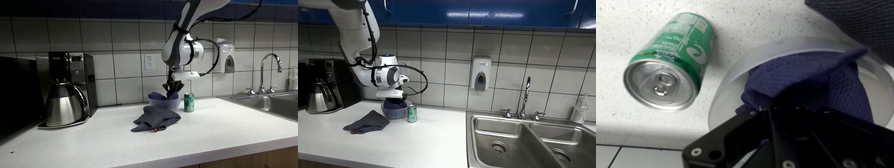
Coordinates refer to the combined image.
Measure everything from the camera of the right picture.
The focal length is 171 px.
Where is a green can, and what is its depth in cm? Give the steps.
Position in the image: (672, 53)
Endpoints: (651, 39), (700, 89)
Size in pixels = √((700 − 651)² + (89 − 39)²) = 70 px
Real size ≈ 5.5 cm
Distance from the camera = focal length × real size ÷ size in pixels = 171 × 5.5 ÷ 70 = 13.4 cm
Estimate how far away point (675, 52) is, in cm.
12.6
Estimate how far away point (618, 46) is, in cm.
22.4
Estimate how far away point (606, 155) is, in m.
0.34
